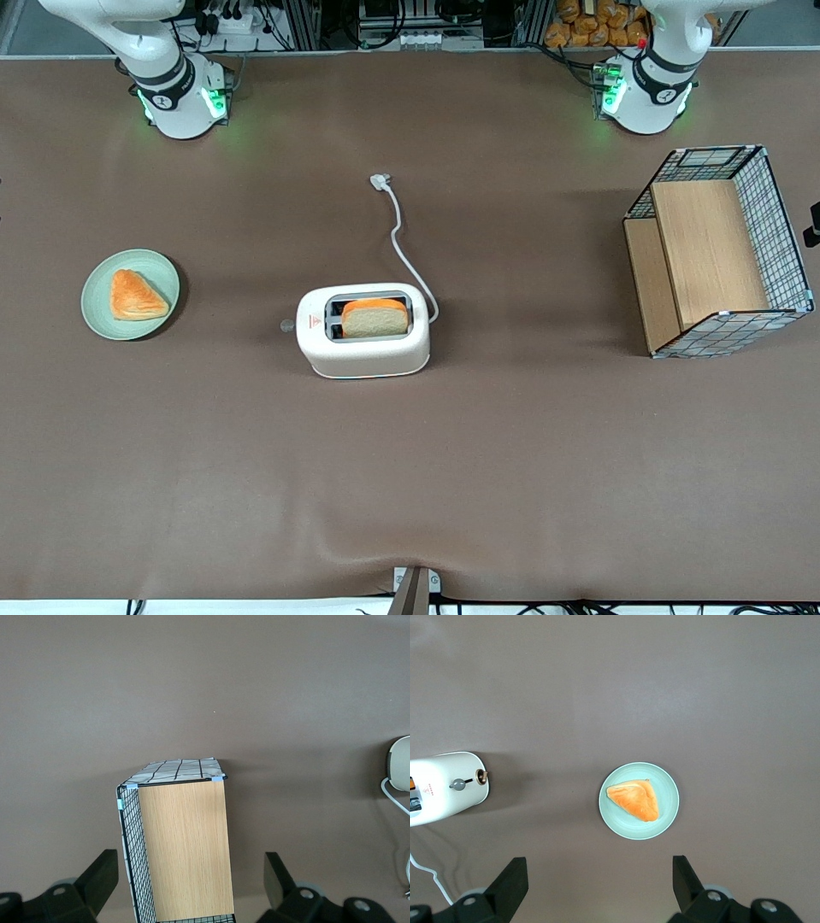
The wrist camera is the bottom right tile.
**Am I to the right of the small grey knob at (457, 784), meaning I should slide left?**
Yes.

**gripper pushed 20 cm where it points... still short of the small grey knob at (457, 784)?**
Yes.

